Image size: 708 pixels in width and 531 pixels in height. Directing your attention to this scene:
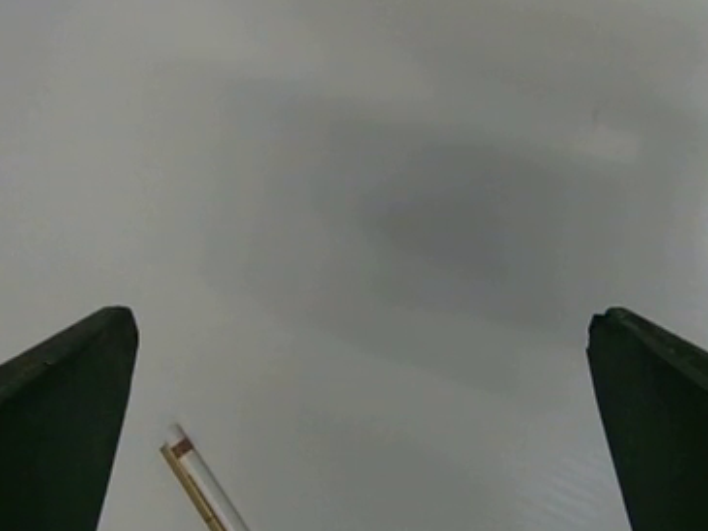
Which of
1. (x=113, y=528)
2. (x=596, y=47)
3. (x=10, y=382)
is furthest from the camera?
(x=113, y=528)

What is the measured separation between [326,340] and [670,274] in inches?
5.54

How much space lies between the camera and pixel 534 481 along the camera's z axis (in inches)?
12.06

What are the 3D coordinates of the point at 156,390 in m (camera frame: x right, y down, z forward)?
(-0.093, 0.058, 0.367)

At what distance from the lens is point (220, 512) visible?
363 millimetres

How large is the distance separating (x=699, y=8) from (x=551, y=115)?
2.45 inches

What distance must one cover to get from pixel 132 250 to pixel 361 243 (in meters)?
0.115

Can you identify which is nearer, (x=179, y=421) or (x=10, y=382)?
(x=10, y=382)

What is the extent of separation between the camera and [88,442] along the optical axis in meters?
0.127

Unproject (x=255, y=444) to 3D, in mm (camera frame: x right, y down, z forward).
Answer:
(-44, 80, 351)

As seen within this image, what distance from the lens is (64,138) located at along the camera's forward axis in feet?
1.196

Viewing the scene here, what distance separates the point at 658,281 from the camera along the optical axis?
0.908 feet

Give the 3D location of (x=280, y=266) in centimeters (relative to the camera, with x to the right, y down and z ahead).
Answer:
(-3.2, 0.0, 33.3)

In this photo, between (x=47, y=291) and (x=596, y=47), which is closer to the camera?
(x=596, y=47)

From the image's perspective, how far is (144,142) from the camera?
0.348 meters

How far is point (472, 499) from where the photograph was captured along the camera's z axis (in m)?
0.317

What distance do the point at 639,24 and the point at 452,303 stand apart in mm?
126

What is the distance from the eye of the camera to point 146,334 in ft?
1.194

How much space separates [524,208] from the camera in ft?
0.952

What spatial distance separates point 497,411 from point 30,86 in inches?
10.47

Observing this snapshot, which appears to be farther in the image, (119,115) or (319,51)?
(119,115)

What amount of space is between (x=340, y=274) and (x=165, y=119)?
0.107 m

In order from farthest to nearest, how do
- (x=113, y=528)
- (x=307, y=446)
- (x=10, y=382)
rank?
(x=113, y=528), (x=307, y=446), (x=10, y=382)
